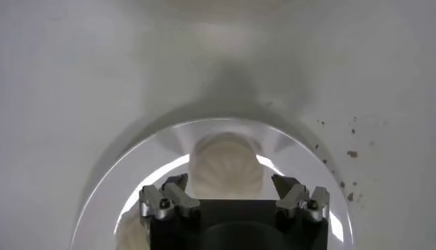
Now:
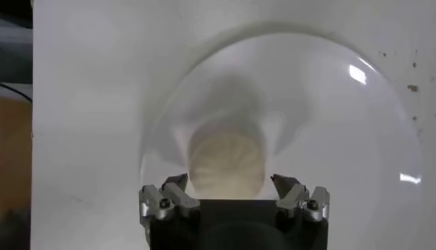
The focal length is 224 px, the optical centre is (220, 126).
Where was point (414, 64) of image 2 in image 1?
[353, 131]
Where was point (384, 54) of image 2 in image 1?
[323, 122]
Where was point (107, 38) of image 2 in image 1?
[42, 121]
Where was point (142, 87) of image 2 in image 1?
[76, 167]
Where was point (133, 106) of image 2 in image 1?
[68, 185]
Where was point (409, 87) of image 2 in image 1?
[348, 153]
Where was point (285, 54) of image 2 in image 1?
[214, 135]
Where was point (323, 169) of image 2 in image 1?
hidden
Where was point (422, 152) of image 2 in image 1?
[362, 217]
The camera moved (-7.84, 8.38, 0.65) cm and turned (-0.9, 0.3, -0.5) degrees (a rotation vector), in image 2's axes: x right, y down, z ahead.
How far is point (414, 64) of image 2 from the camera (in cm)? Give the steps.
Match in image 1: (353, 131)
Lens distortion: small
Without the rotation = (353, 131) rotated by (0.9, -0.3, 0.5) degrees = (351, 129)
Disparity in y = 129 - 64 = 65 px
Pixels from centre = 129 - 126 = 3 px
Depth = (focal length × move down - pixels from centre × move ahead) / disparity = (224 × 8.38 - 3 × 0.65) / 65 = (1877.12 - 1.95) / 65 = 1875.17 / 65 = 28.8 cm
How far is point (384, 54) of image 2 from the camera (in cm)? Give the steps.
Match in image 1: (323, 122)
Lens distortion: small
Without the rotation = (323, 122) rotated by (0.9, -0.3, 0.5) degrees = (322, 119)
Disparity in y = 119 - 54 = 65 px
Pixels from centre = 119 - 126 = -7 px
Depth = (focal length × move down - pixels from centre × move ahead) / disparity = (224 × 8.38 - (-7) × 0.65) / 65 = (1877.12 - (-4.55)) / 65 = 1881.67 / 65 = 28.9 cm
